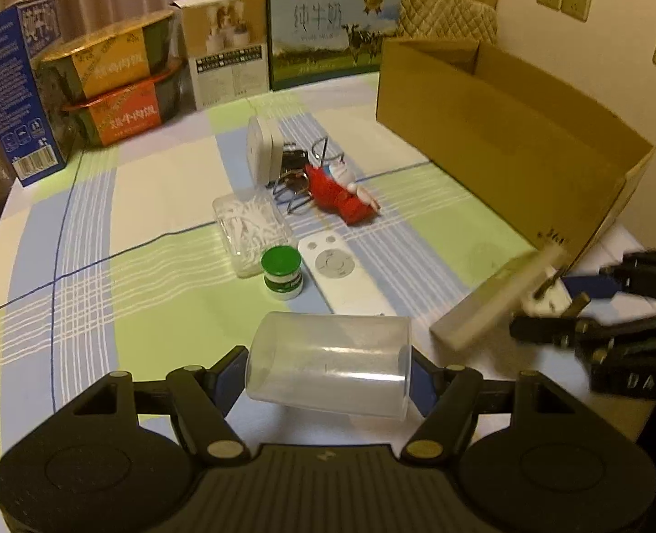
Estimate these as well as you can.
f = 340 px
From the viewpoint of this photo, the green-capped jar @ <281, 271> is 10.0 in away.
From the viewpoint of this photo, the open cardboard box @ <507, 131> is 11.2 in away.
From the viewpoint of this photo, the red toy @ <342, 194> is 12.3 in away.
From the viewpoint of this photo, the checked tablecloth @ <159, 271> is 11.2 in away.
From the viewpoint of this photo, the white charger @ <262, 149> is 12.5 in away.
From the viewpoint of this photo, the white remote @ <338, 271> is 10.8 in away.
